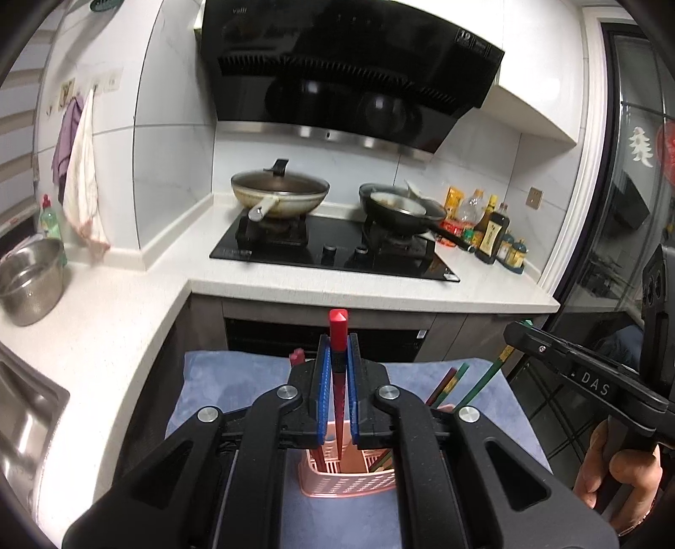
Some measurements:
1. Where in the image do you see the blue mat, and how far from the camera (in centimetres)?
(220,380), 40 centimetres
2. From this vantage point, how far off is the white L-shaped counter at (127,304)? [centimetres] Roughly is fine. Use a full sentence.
Measured from the camera, the white L-shaped counter at (127,304) is 41 centimetres away.
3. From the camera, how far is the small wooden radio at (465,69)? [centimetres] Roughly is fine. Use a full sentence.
I can't answer that: there isn't a small wooden radio in the photo.
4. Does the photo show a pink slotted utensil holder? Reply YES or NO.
YES
